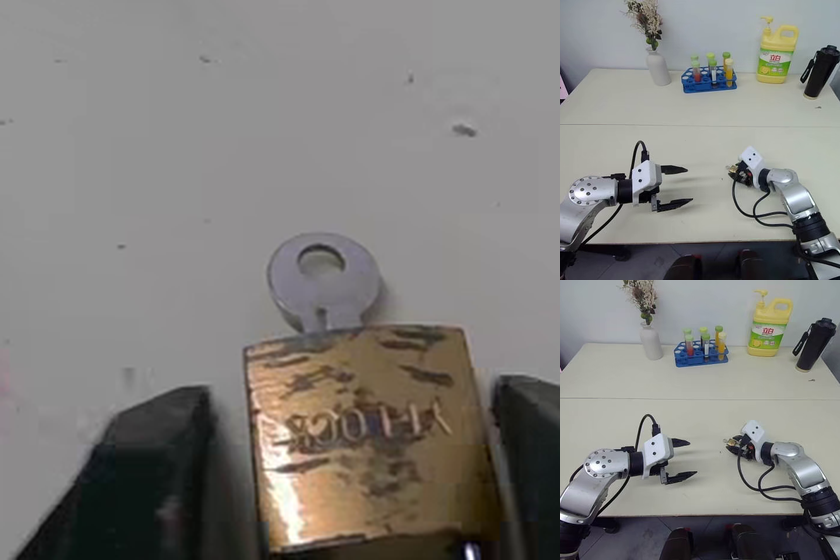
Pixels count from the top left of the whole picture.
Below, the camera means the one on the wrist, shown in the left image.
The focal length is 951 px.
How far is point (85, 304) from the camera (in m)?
0.115
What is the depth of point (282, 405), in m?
0.101
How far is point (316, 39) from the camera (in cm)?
13.6
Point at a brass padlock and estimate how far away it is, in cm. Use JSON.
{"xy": [366, 438], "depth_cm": 9.8}
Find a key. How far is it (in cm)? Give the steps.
Position in the image: (318, 280)
Edge pixels: (271, 288), (380, 274)
Apparent size = √((380 − 271)² + (288 − 274)²) = 110 px
Real size ≈ 1.4 cm
Depth = focal length × real size ÷ apparent size = 951 × 1.4 ÷ 110 = 12.1 cm
